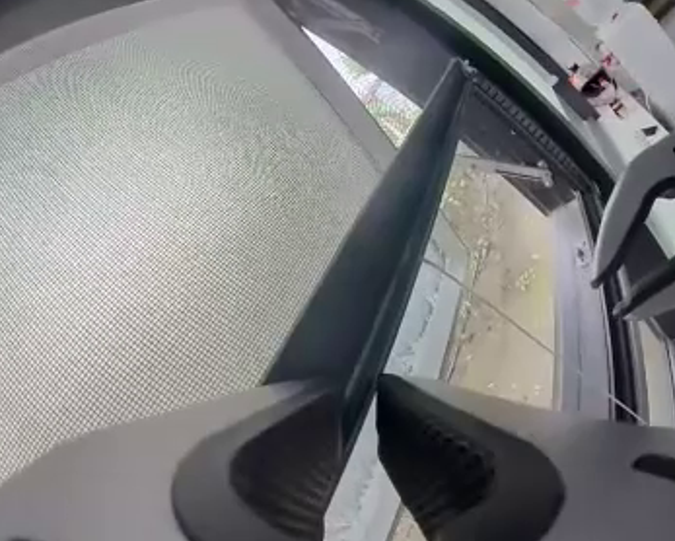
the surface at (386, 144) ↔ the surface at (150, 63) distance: 42 centimeters
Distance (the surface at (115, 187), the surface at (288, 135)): 26 centimeters
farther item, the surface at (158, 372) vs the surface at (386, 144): the surface at (386, 144)
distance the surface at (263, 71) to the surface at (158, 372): 46 centimeters
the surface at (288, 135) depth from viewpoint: 43 centimeters
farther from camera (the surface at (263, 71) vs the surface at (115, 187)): the surface at (263, 71)
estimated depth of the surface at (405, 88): 46 centimeters
